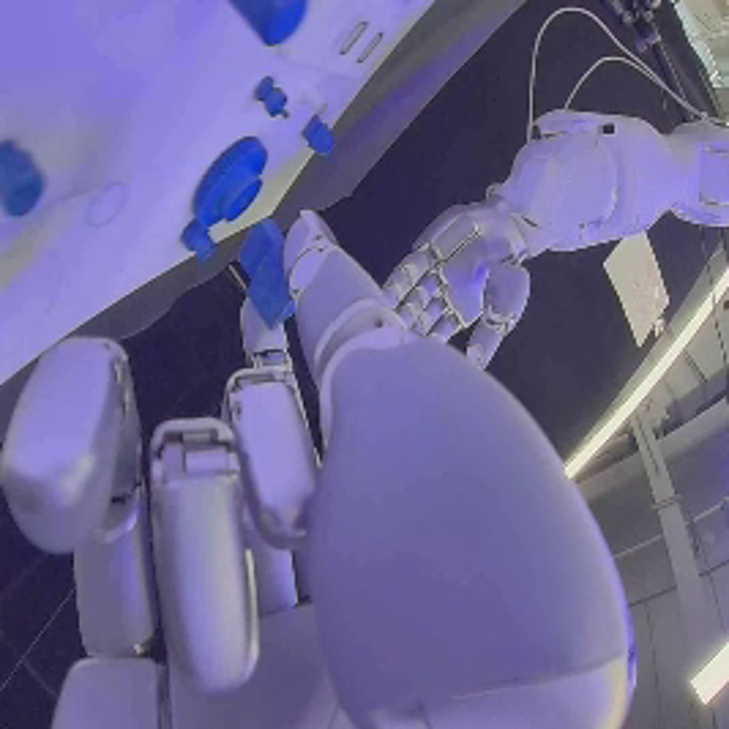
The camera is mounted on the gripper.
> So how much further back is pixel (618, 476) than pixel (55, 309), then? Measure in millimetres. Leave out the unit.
2454
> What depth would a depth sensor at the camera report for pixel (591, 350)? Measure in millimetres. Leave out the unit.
1120
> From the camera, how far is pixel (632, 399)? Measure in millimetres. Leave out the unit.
2050
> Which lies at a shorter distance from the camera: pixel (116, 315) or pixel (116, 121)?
pixel (116, 121)
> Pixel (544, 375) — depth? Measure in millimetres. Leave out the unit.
1134
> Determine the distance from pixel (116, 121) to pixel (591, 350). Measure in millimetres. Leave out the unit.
1331
